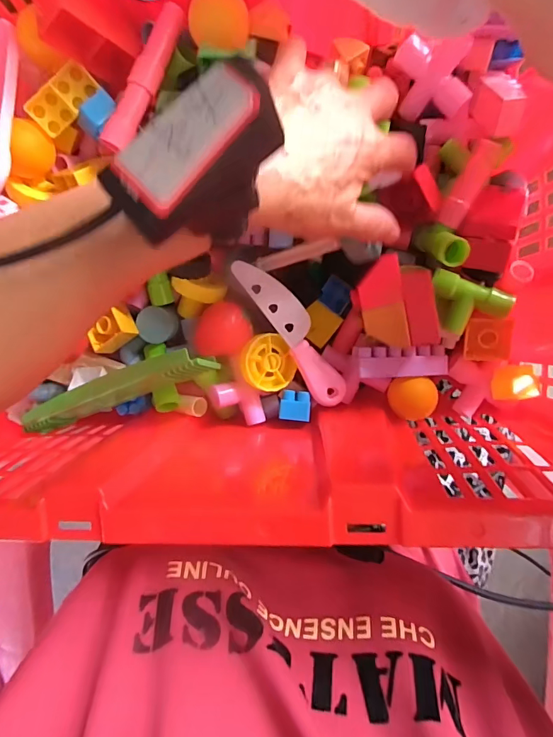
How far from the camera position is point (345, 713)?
0.21 metres

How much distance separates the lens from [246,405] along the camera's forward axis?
1.118 feet

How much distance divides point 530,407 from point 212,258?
0.26 metres

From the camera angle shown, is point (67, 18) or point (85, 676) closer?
point (85, 676)

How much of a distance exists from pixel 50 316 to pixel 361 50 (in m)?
0.28

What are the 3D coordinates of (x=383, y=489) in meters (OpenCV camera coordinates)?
(0.053, 0.059, 0.210)

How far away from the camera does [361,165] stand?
0.24 metres

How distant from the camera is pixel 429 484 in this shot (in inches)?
9.15

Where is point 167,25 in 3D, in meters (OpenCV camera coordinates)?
(-0.071, -0.223, 0.280)

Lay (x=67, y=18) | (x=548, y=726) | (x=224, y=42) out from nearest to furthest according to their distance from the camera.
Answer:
(x=548, y=726) < (x=67, y=18) < (x=224, y=42)

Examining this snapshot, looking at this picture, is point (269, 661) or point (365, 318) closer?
point (269, 661)

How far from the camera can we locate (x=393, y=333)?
0.29 metres

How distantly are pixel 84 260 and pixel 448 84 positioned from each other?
262 millimetres

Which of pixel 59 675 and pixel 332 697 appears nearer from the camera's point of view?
pixel 59 675

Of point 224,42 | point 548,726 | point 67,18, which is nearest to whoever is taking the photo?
point 548,726

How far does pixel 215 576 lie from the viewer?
25.0 cm

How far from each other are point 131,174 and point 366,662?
0.838 feet

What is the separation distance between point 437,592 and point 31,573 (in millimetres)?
341

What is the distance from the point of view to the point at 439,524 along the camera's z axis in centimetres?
20.6

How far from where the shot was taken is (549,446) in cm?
28.9

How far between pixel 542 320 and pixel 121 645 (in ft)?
1.07

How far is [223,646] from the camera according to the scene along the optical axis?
0.22 m

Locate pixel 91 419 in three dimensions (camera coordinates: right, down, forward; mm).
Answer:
(-164, 45, 379)
